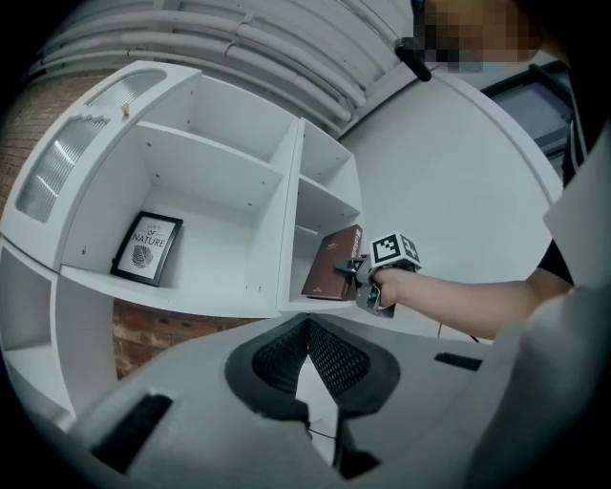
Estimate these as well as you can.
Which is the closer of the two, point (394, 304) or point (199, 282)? Point (394, 304)
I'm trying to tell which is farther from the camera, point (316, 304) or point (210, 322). Point (210, 322)
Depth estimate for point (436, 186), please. Approximately 544 mm
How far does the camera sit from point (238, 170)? Approximately 310 mm
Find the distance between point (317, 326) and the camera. Approximately 91 mm
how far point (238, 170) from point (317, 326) Approximately 365 mm
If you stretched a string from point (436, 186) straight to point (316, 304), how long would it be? Approximately 792 mm
